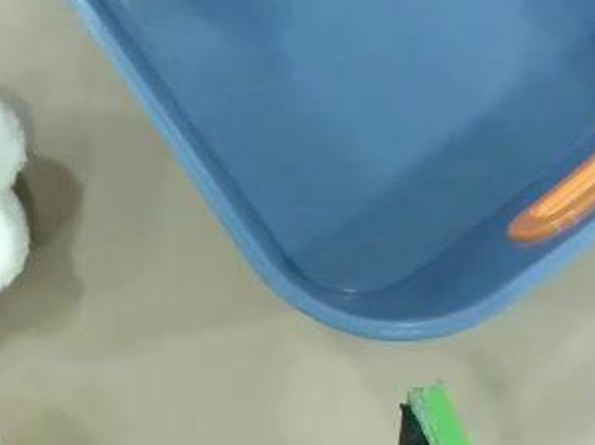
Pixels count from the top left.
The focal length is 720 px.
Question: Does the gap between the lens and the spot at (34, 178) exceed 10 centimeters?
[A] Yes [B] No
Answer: [A]

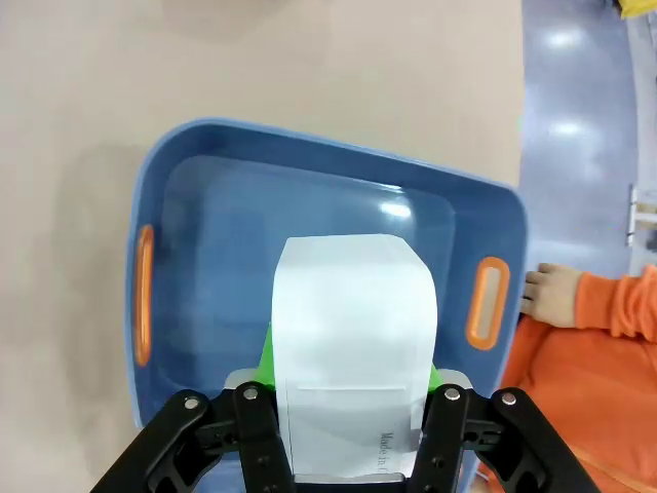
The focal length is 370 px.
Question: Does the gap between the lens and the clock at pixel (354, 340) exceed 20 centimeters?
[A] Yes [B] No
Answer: [B]

